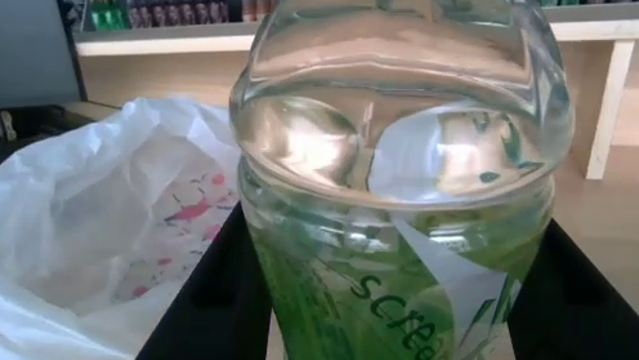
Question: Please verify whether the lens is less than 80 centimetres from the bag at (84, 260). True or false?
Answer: True.

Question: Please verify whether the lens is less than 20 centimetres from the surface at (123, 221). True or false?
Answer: False.

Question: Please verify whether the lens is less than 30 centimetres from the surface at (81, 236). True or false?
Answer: False.

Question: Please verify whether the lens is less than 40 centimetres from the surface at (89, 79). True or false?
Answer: False.

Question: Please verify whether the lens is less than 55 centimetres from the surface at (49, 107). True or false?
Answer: False.

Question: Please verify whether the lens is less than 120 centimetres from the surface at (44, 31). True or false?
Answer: True.

